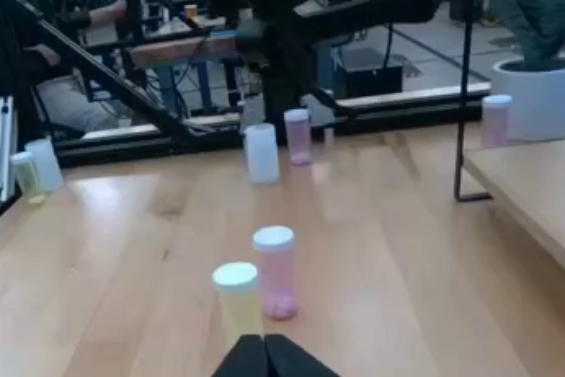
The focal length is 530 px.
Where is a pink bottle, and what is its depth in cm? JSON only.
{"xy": [273, 239], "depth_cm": 34.7}
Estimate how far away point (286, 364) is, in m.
0.089
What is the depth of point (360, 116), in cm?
71.2
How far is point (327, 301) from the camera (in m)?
0.382
